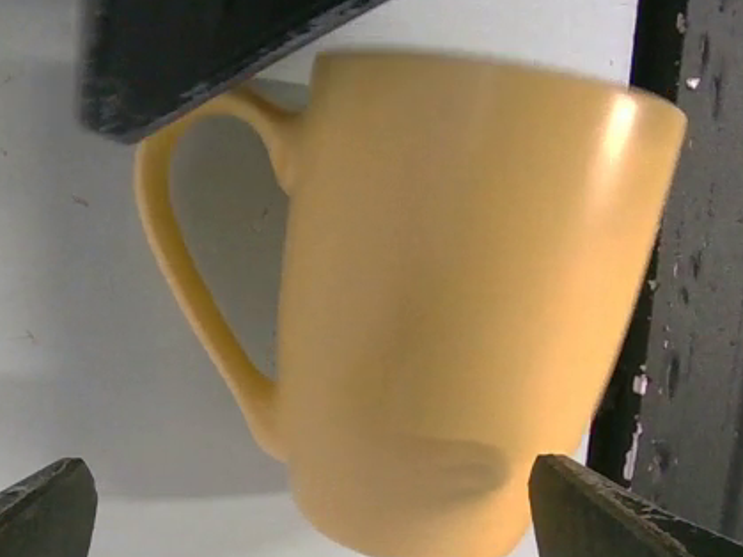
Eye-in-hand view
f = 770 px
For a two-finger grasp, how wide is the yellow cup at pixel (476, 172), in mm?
Roughly 114mm
